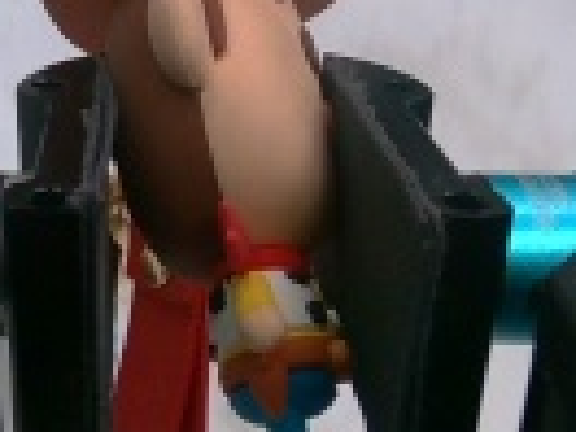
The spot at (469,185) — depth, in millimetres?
In camera coordinates, the spot at (469,185) has a depth of 85 millimetres.
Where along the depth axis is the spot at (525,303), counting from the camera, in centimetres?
In camera coordinates, the spot at (525,303) has a depth of 8.8 centimetres.
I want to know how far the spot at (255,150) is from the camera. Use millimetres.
The camera is separated from the spot at (255,150) by 102 millimetres.
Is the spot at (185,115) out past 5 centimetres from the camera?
Yes.
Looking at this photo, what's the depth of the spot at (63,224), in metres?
The camera sees the spot at (63,224) at a depth of 0.079 metres.
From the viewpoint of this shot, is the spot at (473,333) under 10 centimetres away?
Yes.
